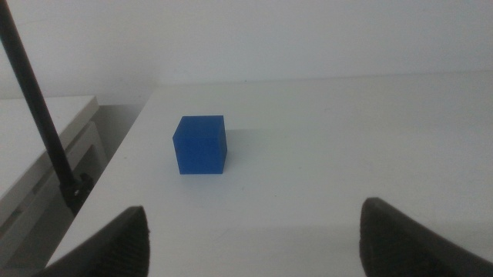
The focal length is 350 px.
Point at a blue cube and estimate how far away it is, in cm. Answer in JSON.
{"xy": [199, 137], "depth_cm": 36.3}
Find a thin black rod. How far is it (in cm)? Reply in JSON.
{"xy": [9, 35], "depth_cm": 36.8}
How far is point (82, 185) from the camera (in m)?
0.456
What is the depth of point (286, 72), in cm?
62.2
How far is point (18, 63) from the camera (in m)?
0.383
